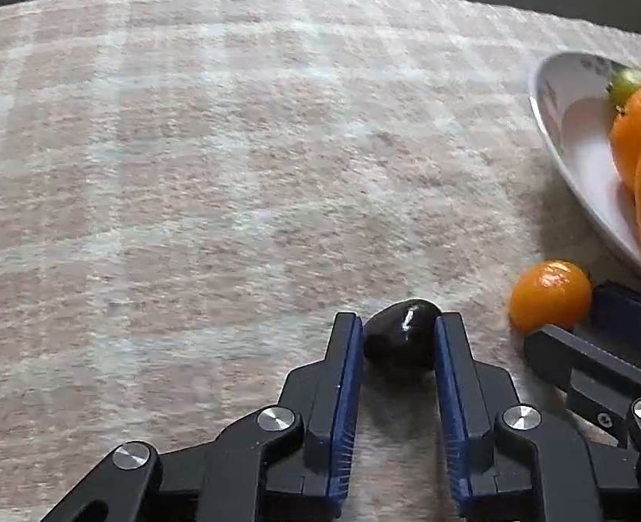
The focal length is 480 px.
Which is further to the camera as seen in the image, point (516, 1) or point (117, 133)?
point (516, 1)

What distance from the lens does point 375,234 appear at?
0.530ft

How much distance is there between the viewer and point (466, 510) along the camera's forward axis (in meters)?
0.069

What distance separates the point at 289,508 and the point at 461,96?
0.205 metres

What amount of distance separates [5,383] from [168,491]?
2.78 inches

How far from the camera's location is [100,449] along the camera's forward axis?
106 millimetres

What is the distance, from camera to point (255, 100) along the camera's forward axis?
0.186m

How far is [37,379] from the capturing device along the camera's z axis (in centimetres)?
11.1

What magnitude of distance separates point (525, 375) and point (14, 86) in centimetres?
22.7

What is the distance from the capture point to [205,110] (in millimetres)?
178

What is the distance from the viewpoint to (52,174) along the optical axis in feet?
0.484

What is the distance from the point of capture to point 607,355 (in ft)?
0.373

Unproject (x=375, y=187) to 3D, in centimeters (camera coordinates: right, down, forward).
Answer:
(2.0, -2.7, 17.2)

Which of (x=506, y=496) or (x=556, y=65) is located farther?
(x=556, y=65)

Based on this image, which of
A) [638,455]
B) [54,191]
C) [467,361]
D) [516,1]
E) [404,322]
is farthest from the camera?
[516,1]

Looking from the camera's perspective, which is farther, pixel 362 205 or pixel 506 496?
pixel 362 205

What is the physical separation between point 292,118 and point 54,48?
122 mm

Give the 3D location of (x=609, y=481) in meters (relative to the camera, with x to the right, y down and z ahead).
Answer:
(0.046, 0.039, 0.063)

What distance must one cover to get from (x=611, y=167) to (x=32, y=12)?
0.311 m

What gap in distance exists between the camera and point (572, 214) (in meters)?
0.186

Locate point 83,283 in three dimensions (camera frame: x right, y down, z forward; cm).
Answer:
(-7.1, 0.8, 13.0)

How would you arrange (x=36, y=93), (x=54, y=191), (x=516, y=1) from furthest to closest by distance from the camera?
(x=516, y=1) > (x=36, y=93) > (x=54, y=191)

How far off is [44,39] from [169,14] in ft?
0.216
